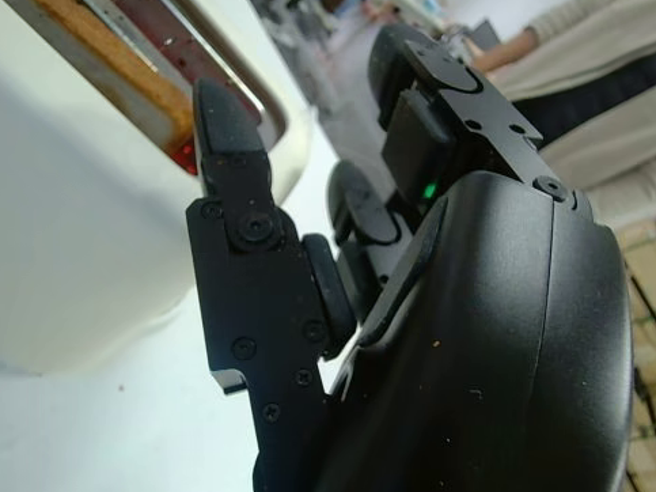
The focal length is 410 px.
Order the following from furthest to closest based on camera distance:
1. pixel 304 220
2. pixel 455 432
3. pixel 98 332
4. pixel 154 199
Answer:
pixel 304 220 > pixel 98 332 > pixel 154 199 > pixel 455 432

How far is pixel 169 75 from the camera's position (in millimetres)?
147

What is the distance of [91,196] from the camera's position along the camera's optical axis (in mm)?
121

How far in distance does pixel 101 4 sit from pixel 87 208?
70mm

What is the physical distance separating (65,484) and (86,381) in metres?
0.048

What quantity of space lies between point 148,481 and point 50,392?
67mm

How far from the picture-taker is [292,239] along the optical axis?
83mm

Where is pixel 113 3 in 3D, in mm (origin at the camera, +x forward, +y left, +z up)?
(158, 80, 90)

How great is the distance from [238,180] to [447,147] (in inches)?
1.88

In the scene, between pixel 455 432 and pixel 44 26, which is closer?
pixel 455 432

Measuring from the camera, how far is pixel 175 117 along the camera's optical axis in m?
0.134

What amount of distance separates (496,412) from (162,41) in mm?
176

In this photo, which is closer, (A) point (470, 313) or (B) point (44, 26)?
(A) point (470, 313)

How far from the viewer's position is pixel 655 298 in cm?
230.1

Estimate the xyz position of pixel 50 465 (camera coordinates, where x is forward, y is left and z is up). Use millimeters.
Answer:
(182, 125, -99)

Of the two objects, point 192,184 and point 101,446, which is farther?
point 101,446

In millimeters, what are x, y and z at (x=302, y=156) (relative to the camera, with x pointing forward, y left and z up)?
(177, 11, 38)

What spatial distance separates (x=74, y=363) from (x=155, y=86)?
5.37 inches

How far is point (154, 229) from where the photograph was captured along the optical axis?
4.98 inches

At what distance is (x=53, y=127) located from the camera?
0.109 meters

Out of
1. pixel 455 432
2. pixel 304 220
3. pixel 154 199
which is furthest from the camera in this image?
pixel 304 220

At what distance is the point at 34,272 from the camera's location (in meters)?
0.148

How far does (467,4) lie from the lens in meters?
3.291
